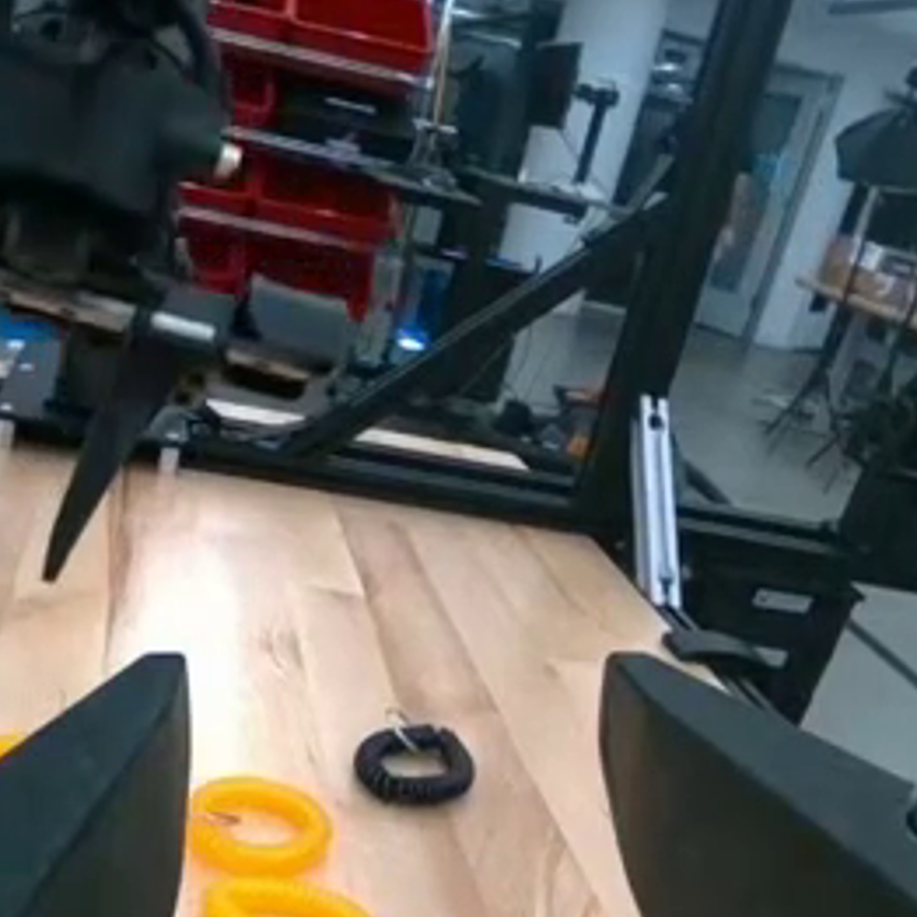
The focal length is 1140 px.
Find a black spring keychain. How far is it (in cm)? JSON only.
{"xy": [411, 736], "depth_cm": 48.0}
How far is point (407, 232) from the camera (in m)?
3.819
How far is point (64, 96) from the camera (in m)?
0.269
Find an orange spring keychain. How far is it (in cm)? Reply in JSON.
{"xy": [239, 796], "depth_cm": 42.2}
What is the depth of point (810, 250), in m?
4.397
